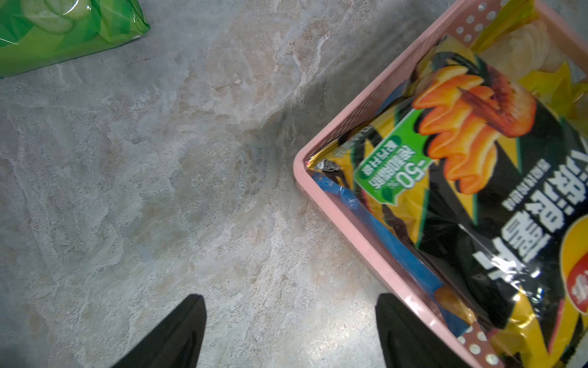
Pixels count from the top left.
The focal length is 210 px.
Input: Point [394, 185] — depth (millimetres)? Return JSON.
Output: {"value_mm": 167}
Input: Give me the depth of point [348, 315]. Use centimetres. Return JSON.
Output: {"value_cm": 23.3}
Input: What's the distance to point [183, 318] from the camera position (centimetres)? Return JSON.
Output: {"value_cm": 7.7}
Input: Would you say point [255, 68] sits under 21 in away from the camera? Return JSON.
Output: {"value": true}
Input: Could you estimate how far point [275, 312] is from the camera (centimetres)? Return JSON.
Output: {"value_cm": 22.6}
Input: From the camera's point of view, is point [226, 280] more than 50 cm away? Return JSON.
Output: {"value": false}
